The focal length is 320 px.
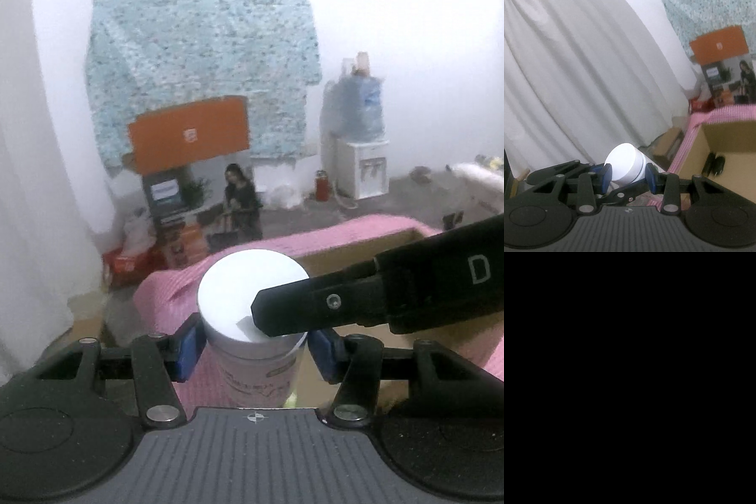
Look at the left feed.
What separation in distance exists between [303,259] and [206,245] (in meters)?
0.899

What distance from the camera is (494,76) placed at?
1693mm

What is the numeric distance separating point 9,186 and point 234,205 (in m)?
0.934

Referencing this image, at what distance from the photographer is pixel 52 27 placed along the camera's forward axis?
106.5 centimetres

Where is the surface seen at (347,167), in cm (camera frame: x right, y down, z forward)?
(55.9, -50.0, 178.2)

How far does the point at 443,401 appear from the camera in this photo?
5.9 centimetres

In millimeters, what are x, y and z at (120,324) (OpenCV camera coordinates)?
(-527, 290, 1174)

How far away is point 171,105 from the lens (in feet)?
5.093

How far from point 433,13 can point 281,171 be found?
62.81 inches

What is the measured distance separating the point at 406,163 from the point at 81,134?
202.9 cm

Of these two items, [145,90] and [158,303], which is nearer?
[158,303]

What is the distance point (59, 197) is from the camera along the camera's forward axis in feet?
3.772

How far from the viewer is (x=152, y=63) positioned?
141.9cm

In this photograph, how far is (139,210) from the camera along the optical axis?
67.37 inches

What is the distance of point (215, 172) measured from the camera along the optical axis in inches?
45.44

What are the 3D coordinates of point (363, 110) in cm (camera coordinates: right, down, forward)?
(61.2, -78.1, 157.0)

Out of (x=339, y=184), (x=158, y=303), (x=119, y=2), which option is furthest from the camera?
(x=339, y=184)

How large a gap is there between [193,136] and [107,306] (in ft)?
2.639

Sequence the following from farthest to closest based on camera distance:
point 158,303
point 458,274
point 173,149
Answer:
1. point 173,149
2. point 158,303
3. point 458,274

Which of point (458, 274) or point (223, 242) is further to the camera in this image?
point (223, 242)

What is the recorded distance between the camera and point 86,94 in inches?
55.30

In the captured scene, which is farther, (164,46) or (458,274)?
(164,46)

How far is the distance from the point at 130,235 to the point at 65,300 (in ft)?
1.518
